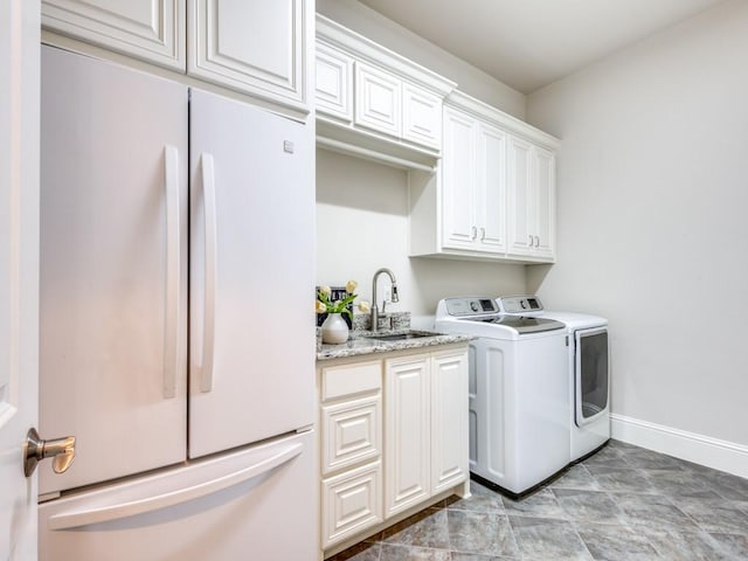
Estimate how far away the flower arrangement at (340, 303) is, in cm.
189.7
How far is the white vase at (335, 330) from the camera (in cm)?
181.6
